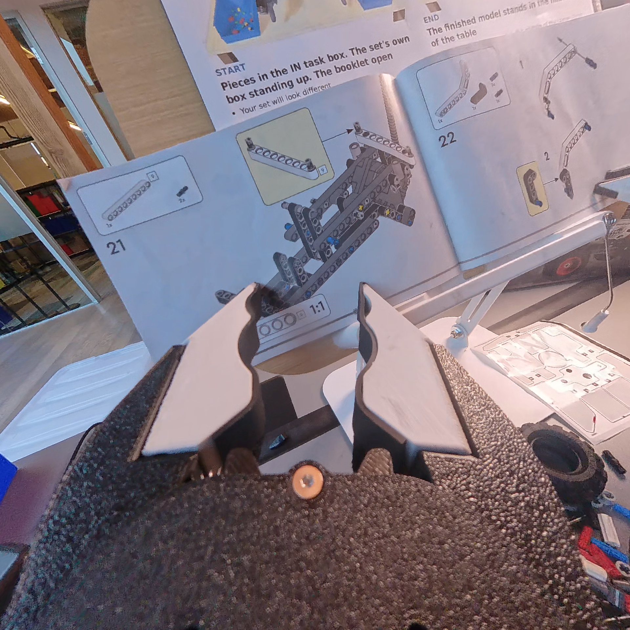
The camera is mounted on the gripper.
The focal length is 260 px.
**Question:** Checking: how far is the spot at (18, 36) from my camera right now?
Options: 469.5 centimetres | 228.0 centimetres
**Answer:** 228.0 centimetres

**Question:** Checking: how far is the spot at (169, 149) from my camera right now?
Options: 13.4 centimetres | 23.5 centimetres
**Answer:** 13.4 centimetres

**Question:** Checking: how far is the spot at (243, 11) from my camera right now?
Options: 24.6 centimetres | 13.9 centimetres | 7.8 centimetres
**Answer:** 13.9 centimetres

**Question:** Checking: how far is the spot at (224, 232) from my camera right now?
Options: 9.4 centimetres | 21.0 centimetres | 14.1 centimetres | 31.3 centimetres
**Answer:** 14.1 centimetres

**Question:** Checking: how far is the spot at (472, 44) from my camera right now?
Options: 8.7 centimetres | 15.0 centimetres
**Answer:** 15.0 centimetres

